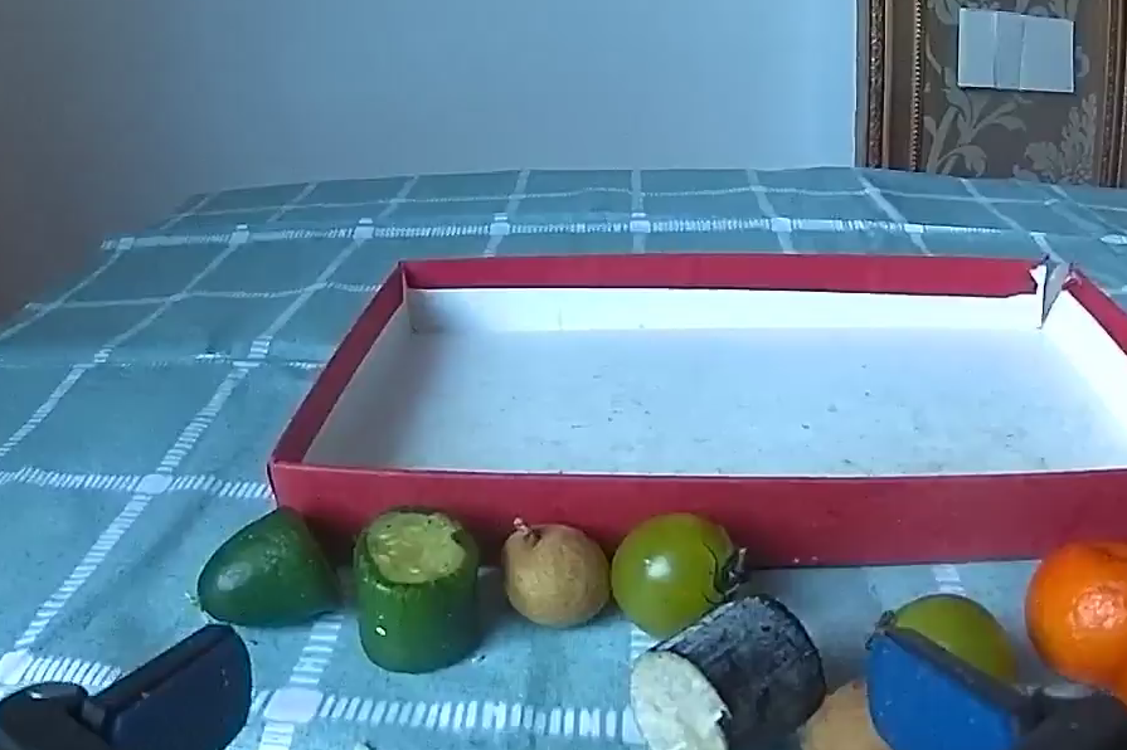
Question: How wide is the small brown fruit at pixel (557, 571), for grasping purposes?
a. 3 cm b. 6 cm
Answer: a.

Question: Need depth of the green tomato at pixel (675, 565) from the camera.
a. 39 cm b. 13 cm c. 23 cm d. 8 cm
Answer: c.

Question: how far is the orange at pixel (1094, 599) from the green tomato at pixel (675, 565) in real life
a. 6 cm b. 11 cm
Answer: b.

